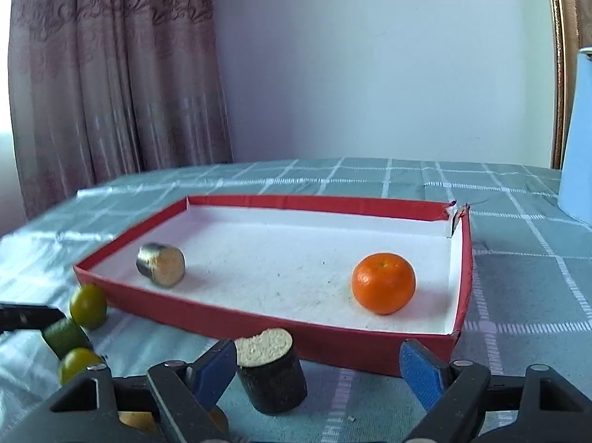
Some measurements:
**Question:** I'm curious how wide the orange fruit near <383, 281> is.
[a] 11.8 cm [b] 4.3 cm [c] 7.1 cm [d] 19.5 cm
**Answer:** b

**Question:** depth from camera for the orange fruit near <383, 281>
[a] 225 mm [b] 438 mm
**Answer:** a

